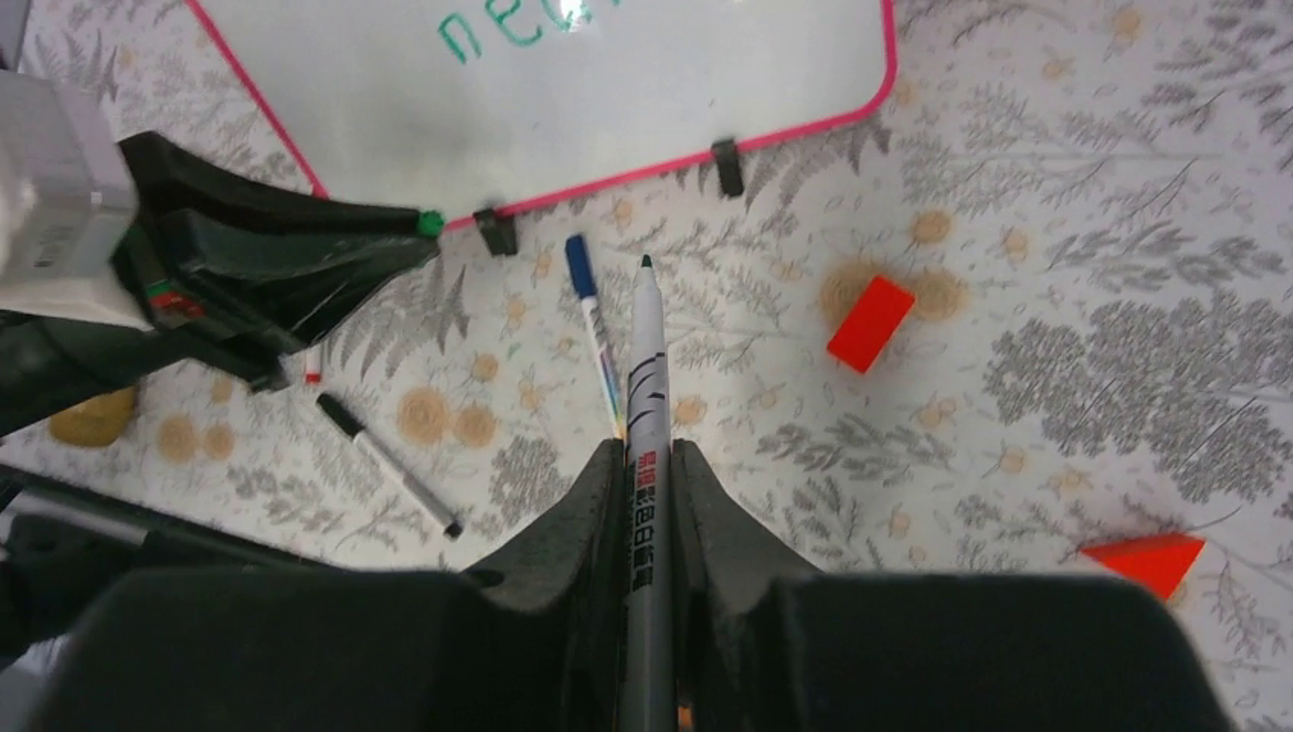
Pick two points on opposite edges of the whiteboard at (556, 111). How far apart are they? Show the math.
Physical size ≈ 34.5 cm
Edge pixels: (266, 111), (871, 111)
Apparent size = 871 − 266 = 605 px
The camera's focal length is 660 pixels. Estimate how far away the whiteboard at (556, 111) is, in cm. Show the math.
Depth = focal length × physical size ÷ apparent size = 660 × 34.5 ÷ 605 = 37.6 cm
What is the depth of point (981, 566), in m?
0.352
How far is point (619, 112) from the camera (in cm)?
36.8
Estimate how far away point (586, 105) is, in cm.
36.7
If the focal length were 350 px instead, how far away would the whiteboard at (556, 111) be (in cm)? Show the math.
Depth = focal length × physical size ÷ apparent size = 350 × 34.5 ÷ 605 = 20.0 cm
